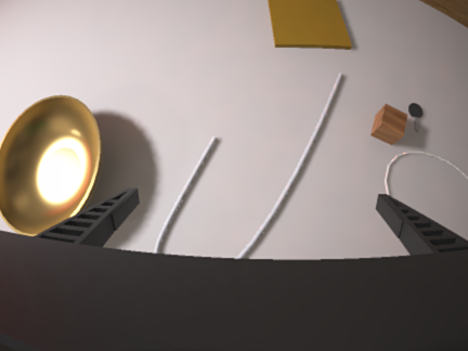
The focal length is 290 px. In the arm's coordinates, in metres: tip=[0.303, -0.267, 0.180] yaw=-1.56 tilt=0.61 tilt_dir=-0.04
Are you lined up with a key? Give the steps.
Key: pixel (415, 114)
Going straight down, the gripper lands at: (250, 228)
Error right in the picture ≈ 0.203 m
Error up in the picture ≈ 0.142 m
Picture right, in the arm's axes = (cos(yaw), sin(yaw)) = (cos(-1.56), sin(-1.56)) = (0.011, -1.000)
Picture up, in the arm's axes = (-sin(yaw), cos(yaw)) = (1.000, 0.011)
Move = error right * picture right + error up * picture up = 0.203 * (0.011, -1.000) + 0.142 * (1.000, 0.011) = (0.144, -0.201) m
Target = tip + move = (0.303, -0.267) + (0.144, -0.201) = (0.447, -0.468) m
Distance to move = sqrt(0.144^2 + (-0.201)^2) = 0.247 m
Lined up (within 0.02 m)? 0.247 >= 0.02, so no
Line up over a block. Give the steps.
Block: pixel (389, 125)
Going straight down, the gripper lands at: (250, 228)
Error right in the picture ≈ 0.145 m
Error up in the picture ≈ 0.109 m
Picture right, in the arm's axes = (cos(yaw), sin(yaw)) = (cos(-1.56), sin(-1.56)) = (0.011, -1.000)
Picture up, in the arm's axes = (-sin(yaw), cos(yaw)) = (1.000, 0.011)
Move = error right * picture right + error up * picture up = 0.145 * (0.011, -1.000) + 0.109 * (1.000, 0.011) = (0.111, -0.144) m
Target = tip + move = (0.303, -0.267) + (0.111, -0.144) = (0.414, -0.411) m
Distance to move = sqrt(0.111^2 + (-0.144)^2) = 0.182 m
Lined up before moving (within 0.02 m)? 0.182 >= 0.02, so no
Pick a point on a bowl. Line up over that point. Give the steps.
Bowl: pixel (47, 165)
Going straight down, the gripper lands at: (250, 228)
Error right in the picture ≈ -0.248 m
Error up in the picture ≈ 0.058 m
Picture right, in the arm's axes = (cos(yaw), sin(yaw)) = (cos(-1.56), sin(-1.56)) = (0.011, -1.000)
Picture up, in the arm's axes = (-sin(yaw), cos(yaw)) = (1.000, 0.011)
Move = error right * picture right + error up * picture up = -0.248 * (0.011, -1.000) + 0.058 * (1.000, 0.011) = (0.055, 0.249) m
Target = tip + move = (0.303, -0.267) + (0.055, 0.249) = (0.358, -0.018) m
Distance to move = sqrt(0.055^2 + 0.249^2) = 0.255 m
Lined up before moving (within 0.02 m)? 0.255 >= 0.02, so no
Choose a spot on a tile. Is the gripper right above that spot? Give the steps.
Tile: pixel (307, 22)
Going straight down, the gripper lands at: (250, 228)
Error right in the picture ≈ 0.067 m
Error up in the picture ≈ 0.268 m
Picture right, in the arm's axes = (cos(yaw), sin(yaw)) = (cos(-1.56), sin(-1.56)) = (0.011, -1.000)
Picture up, in the arm's axes = (-sin(yaw), cos(yaw)) = (1.000, 0.011)
Move = error right * picture right + error up * picture up = 0.067 * (0.011, -1.000) + 0.268 * (1.000, 0.011) = (0.269, -0.064) m
Target = tip + move = (0.303, -0.267) + (0.269, -0.064) = (0.572, -0.331) m
Distance to move = sqrt(0.269^2 + (-0.064)^2) = 0.277 m
Lined up (within 0.02 m)? 0.277 >= 0.02, so no
